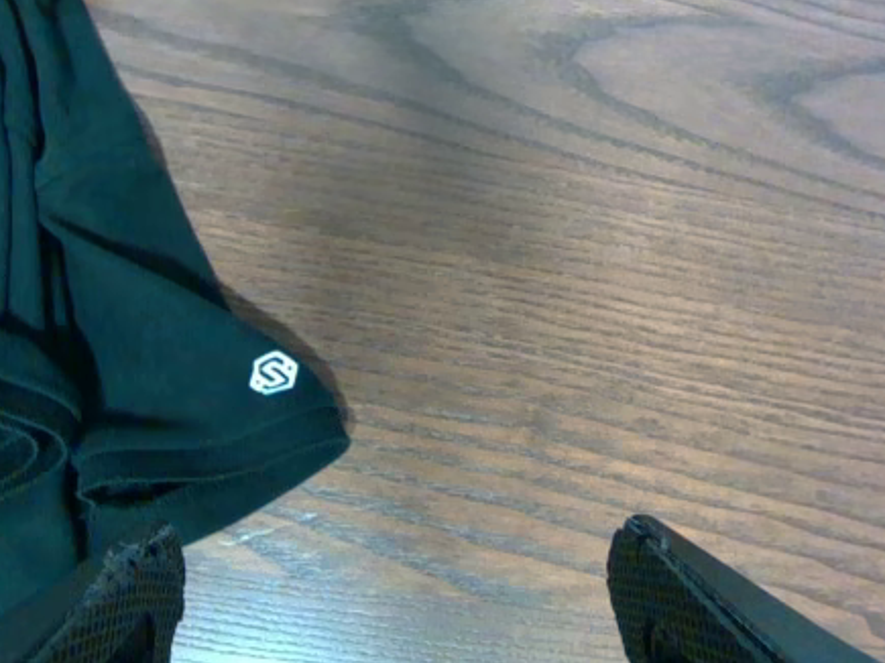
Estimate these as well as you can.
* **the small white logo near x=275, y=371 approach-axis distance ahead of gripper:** 152 millimetres
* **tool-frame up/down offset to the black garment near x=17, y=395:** 52 millimetres down
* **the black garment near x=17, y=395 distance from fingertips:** 188 millimetres
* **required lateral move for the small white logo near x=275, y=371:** left
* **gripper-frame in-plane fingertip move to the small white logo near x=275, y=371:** 48 millimetres to the left, then 60 millimetres down
